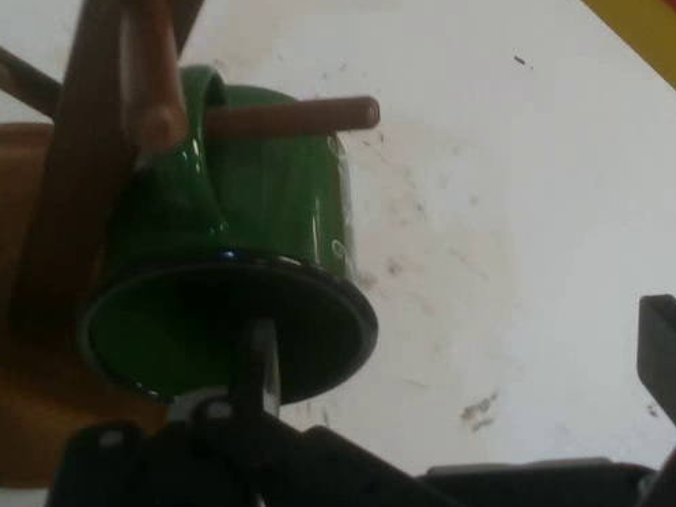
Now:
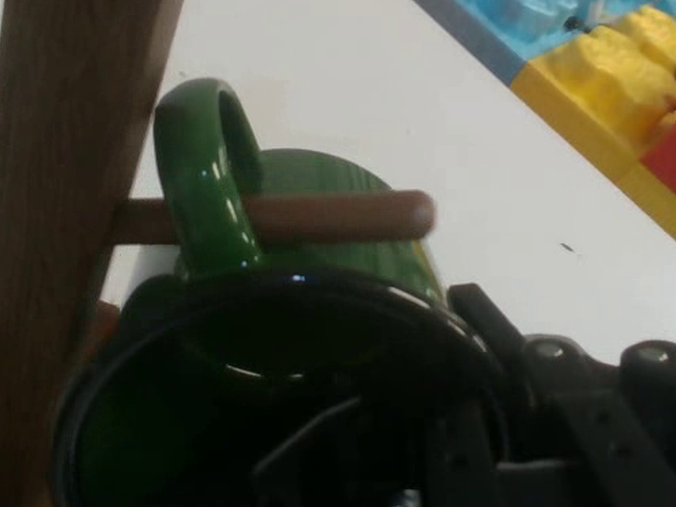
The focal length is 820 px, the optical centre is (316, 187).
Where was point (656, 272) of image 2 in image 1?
[604, 78]
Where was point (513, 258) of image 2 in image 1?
[466, 74]
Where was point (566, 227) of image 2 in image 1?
[521, 41]
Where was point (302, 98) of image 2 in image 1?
out of view
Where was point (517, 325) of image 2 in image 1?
[464, 136]
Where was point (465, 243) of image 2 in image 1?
[421, 63]
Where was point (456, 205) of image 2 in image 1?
[414, 27]
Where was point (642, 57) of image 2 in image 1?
out of view
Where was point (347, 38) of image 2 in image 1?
out of view
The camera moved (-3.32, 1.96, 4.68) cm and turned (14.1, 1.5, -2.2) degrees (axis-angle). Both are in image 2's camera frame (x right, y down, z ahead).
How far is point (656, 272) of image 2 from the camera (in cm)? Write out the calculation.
Same point in image 1: (604, 78)
Lens distortion: small
Corrected for the turn = (604, 78) rotated by (-14.1, -1.5, 2.2) degrees = (580, 292)
Shift in x = 580 − 656 = -76 px
Pixels from centre = 580 − 316 = 264 px
Depth = (focal length × move right − pixels from centre × move ahead) / shift = (820 × (-3.32) − 264 × 4.68) / (-76) = (-2722.4 − 1235.52) / (-76) = -3957.92 / (-76) = 52.1 cm
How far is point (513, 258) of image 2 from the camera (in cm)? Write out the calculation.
Same point in image 1: (466, 74)
Lens distortion: small
Corrected for the turn = (466, 74) rotated by (-14.1, -1.5, 2.2) degrees = (444, 282)
Shift in x = 444 − 513 = -69 px
Pixels from centre = 444 − 316 = 128 px
Depth = (focal length × move right − pixels from centre × move ahead) / shift = (820 × (-3.32) − 128 × 4.68) / (-69) = (-2722.4 − 599.04) / (-69) = -3321.44 / (-69) = 48.1 cm
